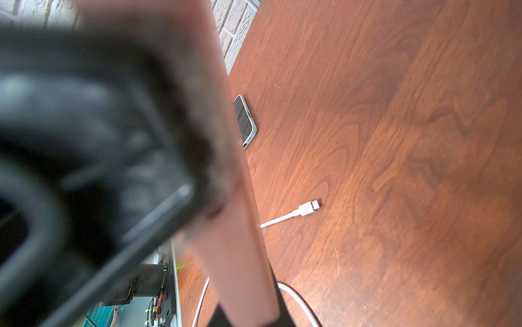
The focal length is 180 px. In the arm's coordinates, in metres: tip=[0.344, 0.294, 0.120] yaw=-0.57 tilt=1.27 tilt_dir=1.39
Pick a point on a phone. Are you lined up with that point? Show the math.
Phone: at (247, 125)
Going straight down, the gripper lands at: (350, 279)
Offset right in the image ≈ -0.122 m
Offset up in the image ≈ 0.248 m
Image right, in the arm's axes = (cos(yaw), sin(yaw)) = (cos(-0.57), sin(-0.57)) = (0.842, -0.540)
Image up, in the arm's axes = (-sin(yaw), cos(yaw)) = (0.540, 0.842)
Move = offset right × image right + offset up × image up = -0.122 × (0.842, -0.540) + 0.248 × (0.540, 0.842) = (0.031, 0.275) m
Goal = tip + move = (0.344, 0.294) + (0.031, 0.275) = (0.375, 0.569) m
Distance to move = √(0.031² + 0.275²) = 0.277 m
Lined up (within 0.02 m)? 0.277 ≥ 0.02, so no
